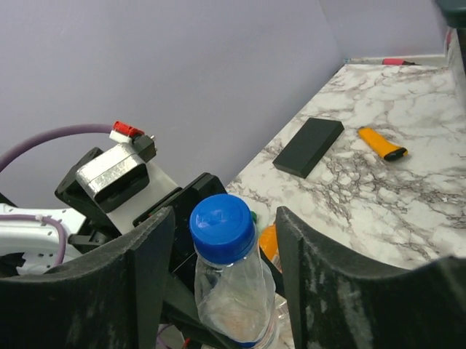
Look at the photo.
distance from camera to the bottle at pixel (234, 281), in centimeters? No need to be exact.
Roughly 16 centimeters from the viewpoint.
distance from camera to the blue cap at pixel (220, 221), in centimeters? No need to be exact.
Roughly 15 centimeters from the viewpoint.
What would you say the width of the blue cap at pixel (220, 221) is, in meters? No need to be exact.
Something like 0.03 meters.
